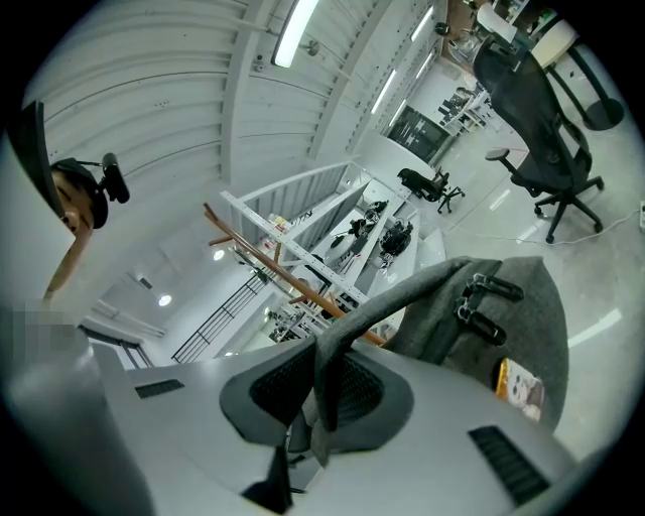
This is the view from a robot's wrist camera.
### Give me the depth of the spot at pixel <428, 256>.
roughly 180.4 centimetres

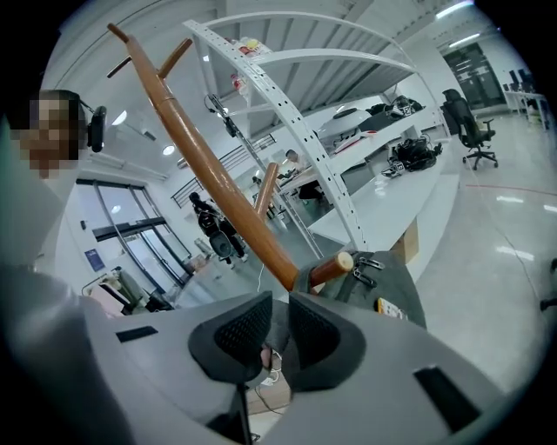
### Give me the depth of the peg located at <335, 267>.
roughly 9.7 centimetres

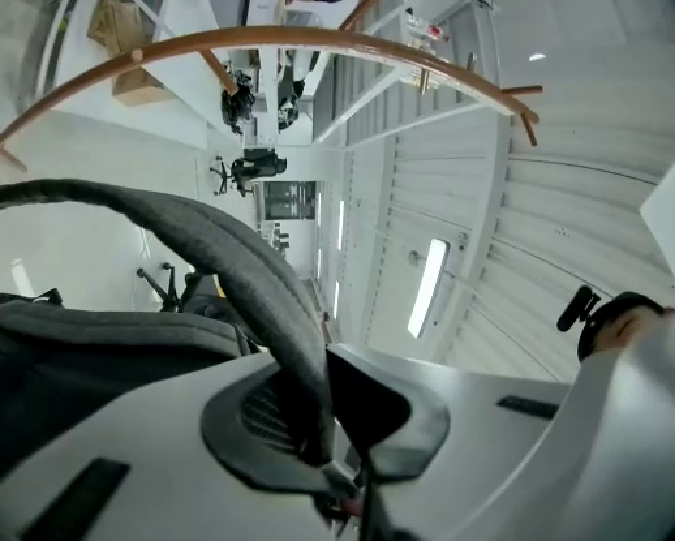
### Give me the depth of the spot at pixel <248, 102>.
roughly 112.5 centimetres

